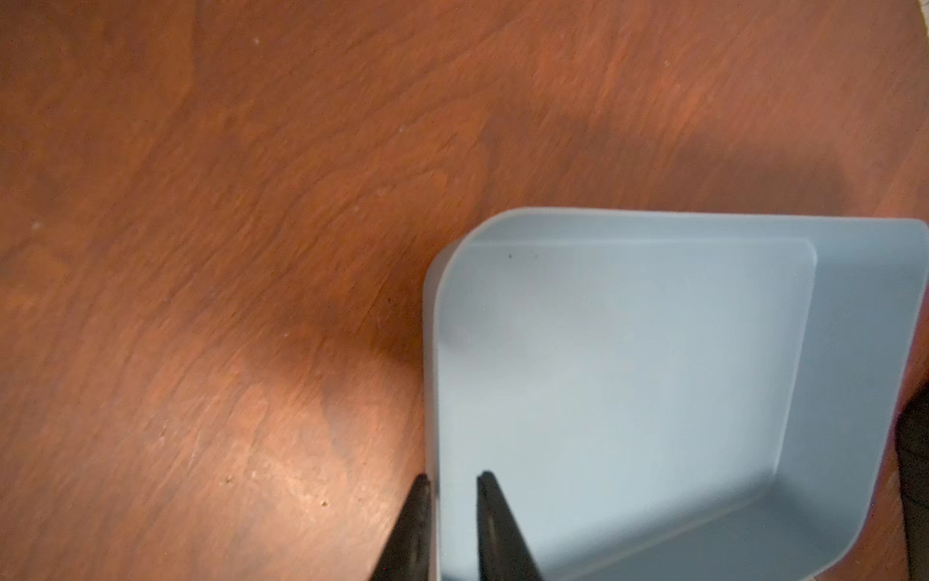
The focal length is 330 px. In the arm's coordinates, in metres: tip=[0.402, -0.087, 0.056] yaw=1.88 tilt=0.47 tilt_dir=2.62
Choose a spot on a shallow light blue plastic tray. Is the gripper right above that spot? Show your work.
Shallow light blue plastic tray: pixel (666, 364)
Going straight down, the gripper lands at: (421, 410)
Offset right in the image ≈ 0.132 m
Offset up in the image ≈ 0.004 m
Image right, in the arm's axes = (cos(yaw), sin(yaw)) = (cos(1.88), sin(1.88)) = (-0.304, 0.953)
Image up, in the arm's axes = (-sin(yaw), cos(yaw)) = (-0.953, -0.304)
Move = offset right × image right + offset up × image up = 0.132 × (-0.304, 0.953) + 0.004 × (-0.953, -0.304) = (-0.044, 0.125) m
Goal = tip + move = (0.402, -0.087) + (-0.044, 0.125) = (0.358, 0.038) m
Length of the move = √((-0.044)² + 0.125²) = 0.133 m
Lined up (within 0.02 m)? 0.133 ≥ 0.02, so no
